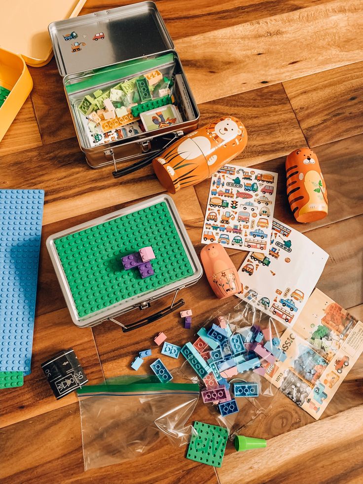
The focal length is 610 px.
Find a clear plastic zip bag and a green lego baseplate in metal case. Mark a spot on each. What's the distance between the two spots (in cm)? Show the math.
Clear plastic zip bag: at (132, 417), depth ~ 82.0 cm
Green lego baseplate in metal case: at (107, 251), depth ~ 77.7 cm
Difference across the image ~ 22.4 cm
Depth difference = 82.0 - 77.7 = 4.3 cm
Total distance = sqrt(difference across the image**2 + depth difference**2) = sqrt(22.4**2 + 4.3**2) = 22.8 cm
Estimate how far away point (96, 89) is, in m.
0.876
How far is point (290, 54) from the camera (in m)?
0.949
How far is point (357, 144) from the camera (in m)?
0.920
